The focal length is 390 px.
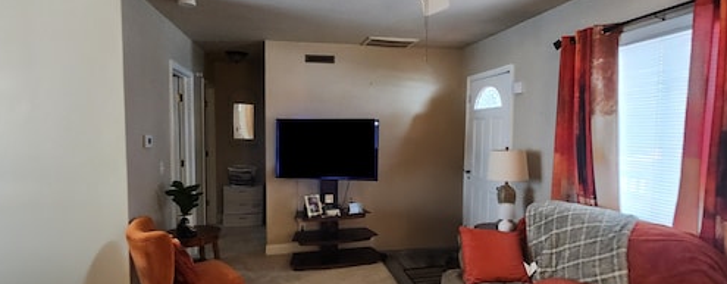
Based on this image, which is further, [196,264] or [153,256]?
[196,264]

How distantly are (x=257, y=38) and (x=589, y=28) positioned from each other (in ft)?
10.0

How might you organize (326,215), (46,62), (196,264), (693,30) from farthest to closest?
(326,215)
(196,264)
(46,62)
(693,30)

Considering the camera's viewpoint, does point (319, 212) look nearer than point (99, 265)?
No

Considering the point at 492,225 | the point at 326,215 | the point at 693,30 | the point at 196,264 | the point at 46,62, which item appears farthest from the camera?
the point at 326,215

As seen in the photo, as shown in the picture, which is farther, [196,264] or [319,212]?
[319,212]

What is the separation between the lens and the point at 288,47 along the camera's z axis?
13.9 ft

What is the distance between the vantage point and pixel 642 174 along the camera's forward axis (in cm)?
233

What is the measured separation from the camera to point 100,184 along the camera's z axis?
249 cm

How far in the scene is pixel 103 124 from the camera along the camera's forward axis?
2.48 m

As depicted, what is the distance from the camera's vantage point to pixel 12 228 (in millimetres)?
2418

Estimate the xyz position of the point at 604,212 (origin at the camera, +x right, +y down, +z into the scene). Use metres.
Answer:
(1.43, 0.42, 2.30)

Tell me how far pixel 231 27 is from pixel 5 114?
1.86 meters

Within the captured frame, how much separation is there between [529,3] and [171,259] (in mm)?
3008

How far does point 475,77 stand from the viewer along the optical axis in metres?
4.25

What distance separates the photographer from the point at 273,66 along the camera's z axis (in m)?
4.20

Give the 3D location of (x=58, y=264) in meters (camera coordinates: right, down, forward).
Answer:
(-1.90, 0.76, 2.46)

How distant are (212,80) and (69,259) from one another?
358cm

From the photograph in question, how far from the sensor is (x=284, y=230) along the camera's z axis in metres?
4.33

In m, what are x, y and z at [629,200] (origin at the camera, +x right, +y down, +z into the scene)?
(1.65, 0.36, 2.42)

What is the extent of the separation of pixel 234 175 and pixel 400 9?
3.59 meters

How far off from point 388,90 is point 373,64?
334mm

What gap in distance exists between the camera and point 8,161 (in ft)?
7.86
